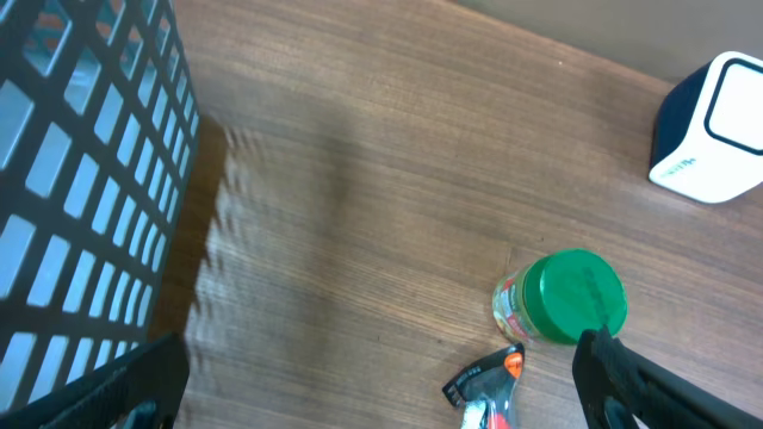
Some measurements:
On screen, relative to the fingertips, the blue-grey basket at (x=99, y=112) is higher.
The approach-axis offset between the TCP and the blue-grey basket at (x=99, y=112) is 0.10 meters.
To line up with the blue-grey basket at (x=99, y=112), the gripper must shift left.
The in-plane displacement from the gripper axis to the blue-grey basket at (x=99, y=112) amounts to 0.12 meters to the left and 0.04 meters up.
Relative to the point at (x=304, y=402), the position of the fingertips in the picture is higher.
